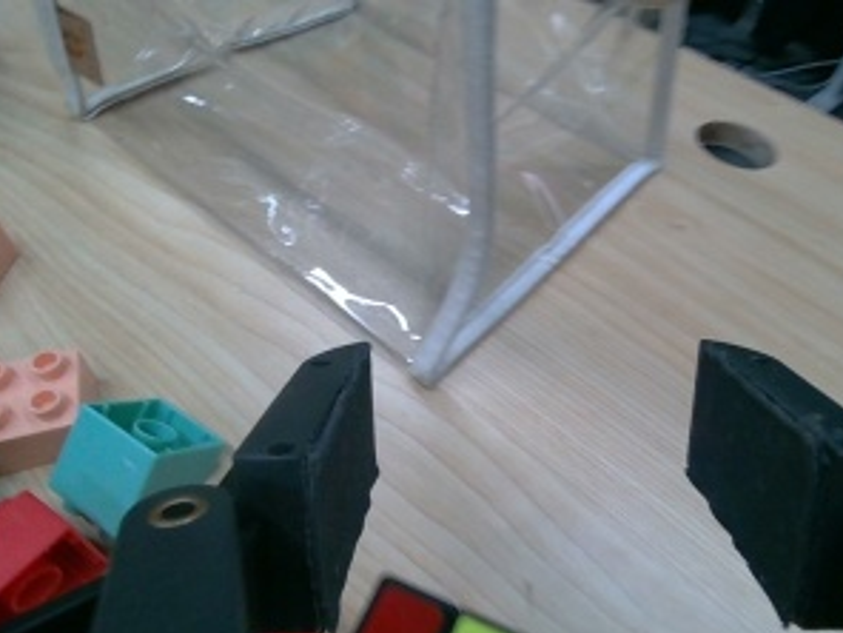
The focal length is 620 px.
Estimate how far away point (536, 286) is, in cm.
28.1
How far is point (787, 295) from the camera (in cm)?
29.7
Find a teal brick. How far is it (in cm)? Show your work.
Location: (140, 449)
Endpoints: (91, 516), (172, 406)
Apparent size = sqrt((172 - 91)^2 + (516 - 406)^2) = 137 px
Physical size: about 4.0 cm
Distance = focal length * physical size / apparent size = 620 * 4.0 / 137 = 18.1 cm
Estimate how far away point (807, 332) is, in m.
0.284
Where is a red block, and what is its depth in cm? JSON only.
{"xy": [21, 560], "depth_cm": 15.2}
